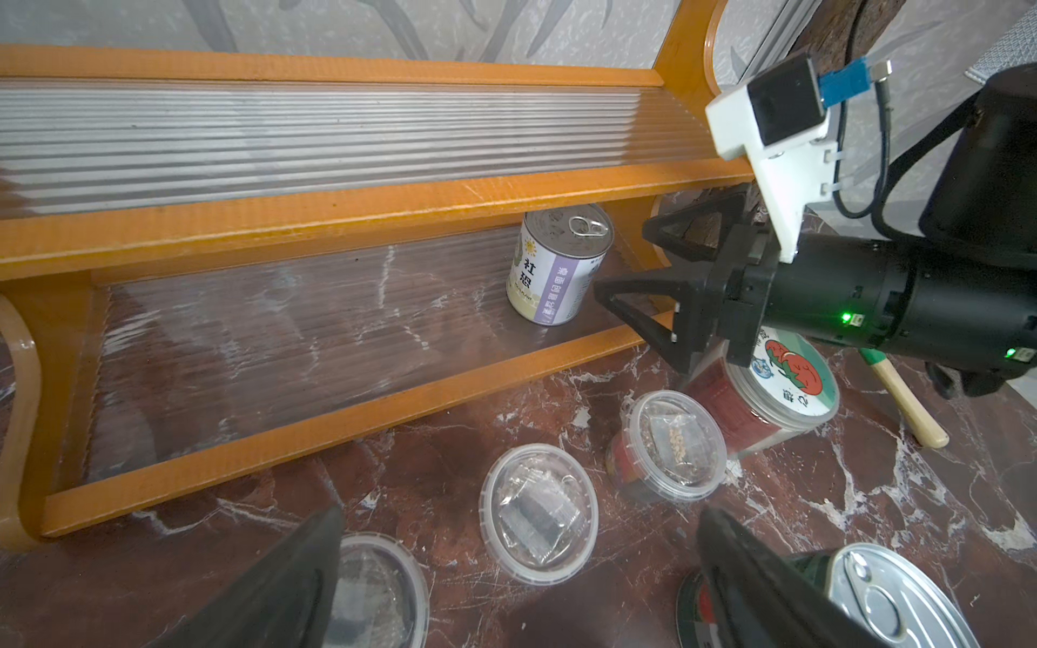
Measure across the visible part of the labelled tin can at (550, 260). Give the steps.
Real size ≈ 6.6 cm
Endpoints: (515, 252), (595, 271)
Apparent size = √((595 - 515)² + (271 - 252)²) = 82 px
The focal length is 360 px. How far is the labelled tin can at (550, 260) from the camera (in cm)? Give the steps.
Distance = focal length × real size / apparent size = 360 × 6.6 / 82 = 29.0 cm
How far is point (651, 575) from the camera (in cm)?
25.8
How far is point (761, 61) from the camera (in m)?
0.663
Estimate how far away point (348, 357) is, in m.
0.296
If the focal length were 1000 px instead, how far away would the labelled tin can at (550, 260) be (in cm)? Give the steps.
Distance = focal length × real size / apparent size = 1000 × 6.6 / 82 = 80.5 cm
